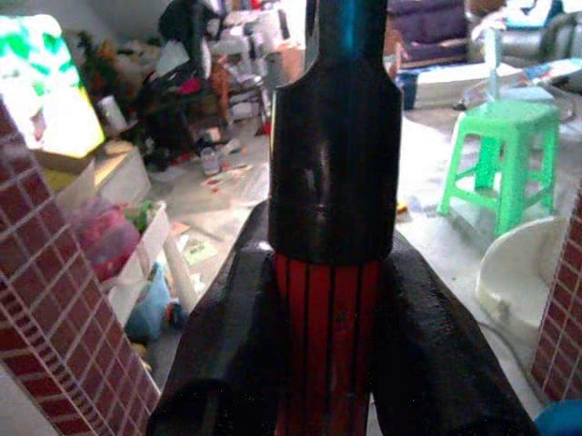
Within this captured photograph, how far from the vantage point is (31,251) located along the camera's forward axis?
0.478 meters

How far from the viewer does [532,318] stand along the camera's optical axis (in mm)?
865

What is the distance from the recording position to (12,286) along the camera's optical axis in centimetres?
44.2

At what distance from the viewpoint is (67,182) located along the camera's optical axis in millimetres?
946

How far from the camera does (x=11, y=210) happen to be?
458 millimetres

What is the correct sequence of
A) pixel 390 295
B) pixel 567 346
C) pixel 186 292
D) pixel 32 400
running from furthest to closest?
pixel 186 292
pixel 567 346
pixel 32 400
pixel 390 295

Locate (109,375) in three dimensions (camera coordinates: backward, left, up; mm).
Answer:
(-608, 307, -264)

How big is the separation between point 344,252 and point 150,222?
0.996m

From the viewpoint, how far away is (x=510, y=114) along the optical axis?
120.4 cm

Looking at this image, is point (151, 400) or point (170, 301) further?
point (170, 301)

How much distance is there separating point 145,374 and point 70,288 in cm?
29.1

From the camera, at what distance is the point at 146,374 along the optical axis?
75.0cm

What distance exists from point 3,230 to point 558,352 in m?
0.958

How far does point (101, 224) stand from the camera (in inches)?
31.90

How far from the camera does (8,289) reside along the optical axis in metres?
0.439

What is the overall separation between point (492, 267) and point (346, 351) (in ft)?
3.636

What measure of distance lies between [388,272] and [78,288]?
61.5cm

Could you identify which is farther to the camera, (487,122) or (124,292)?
(487,122)

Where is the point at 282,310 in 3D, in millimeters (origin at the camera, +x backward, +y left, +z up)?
(-67, 2, -17)

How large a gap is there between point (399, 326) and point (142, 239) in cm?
92.8

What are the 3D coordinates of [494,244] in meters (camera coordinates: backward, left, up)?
(-1.028, -0.557, -0.079)

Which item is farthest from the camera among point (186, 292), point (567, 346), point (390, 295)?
point (186, 292)

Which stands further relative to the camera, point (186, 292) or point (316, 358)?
point (186, 292)
